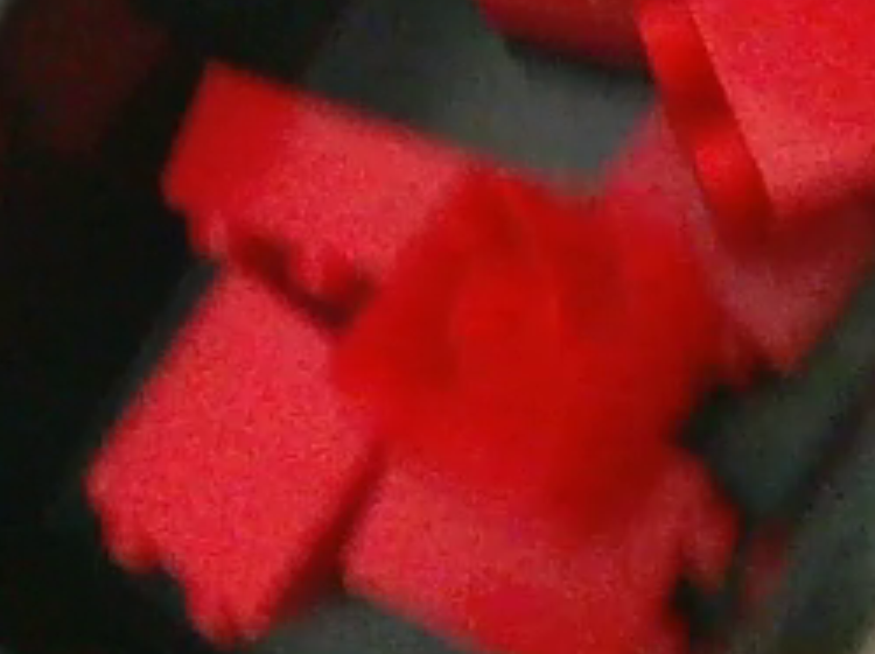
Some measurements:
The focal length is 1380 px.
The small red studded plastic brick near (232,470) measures 3.4 cm across.
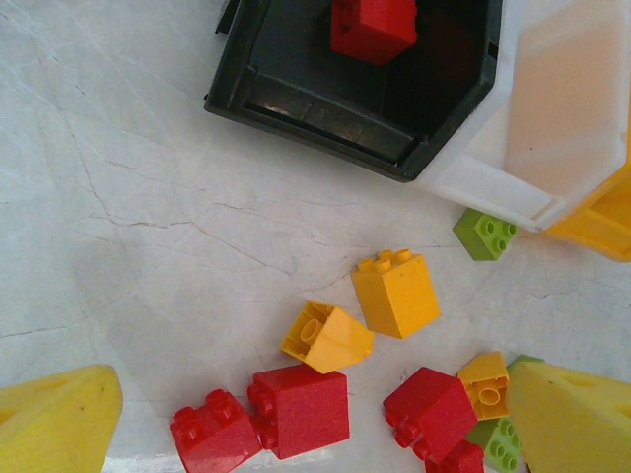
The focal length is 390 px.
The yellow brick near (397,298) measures 4.3 cm across.
